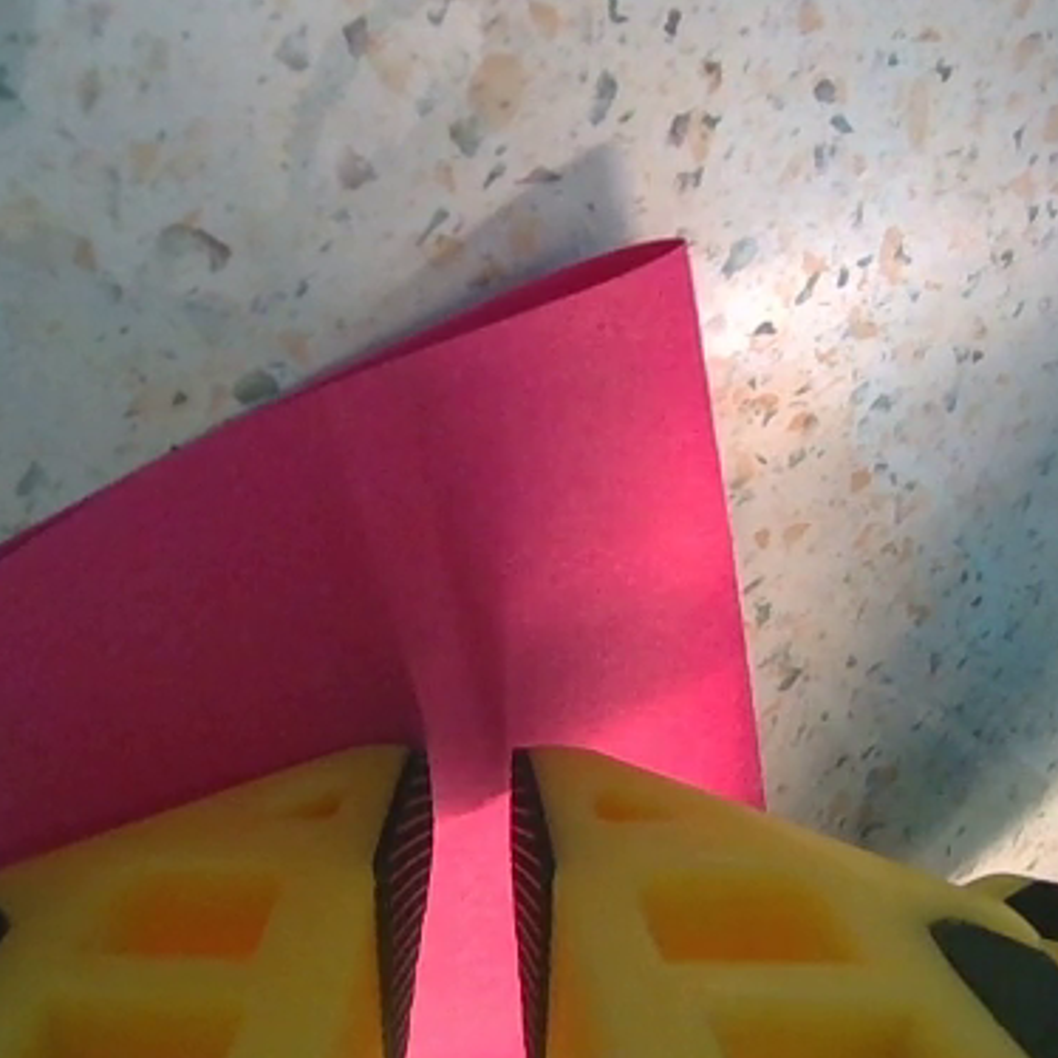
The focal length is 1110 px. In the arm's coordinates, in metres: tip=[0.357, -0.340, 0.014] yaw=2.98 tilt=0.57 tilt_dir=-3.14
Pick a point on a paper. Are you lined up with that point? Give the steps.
Paper: pixel (459, 550)
Going straight down, the gripper lands at: (463, 795)
Error right in the image ~ -0.001 m
Error up in the image ~ 0.024 m
Image right, in the arm's axes = (cos(yaw), sin(yaw)) = (cos(2.98), sin(2.98)) = (-0.987, 0.161)
Image up, in the arm's axes = (-sin(yaw), cos(yaw)) = (-0.161, -0.987)
Move = error right * image right + error up * image up = -0.001 * (-0.987, 0.161) + 0.024 * (-0.161, -0.987) = (-0.003, -0.024) m
Goal = tip + move = (0.357, -0.340) + (-0.003, -0.024) = (0.354, -0.364) m
Length of the move = sqrt((-0.003)**2 + (-0.024)**2) = 0.024 m
Lined up (within 0.02 m)? 0.024 >= 0.02, so no
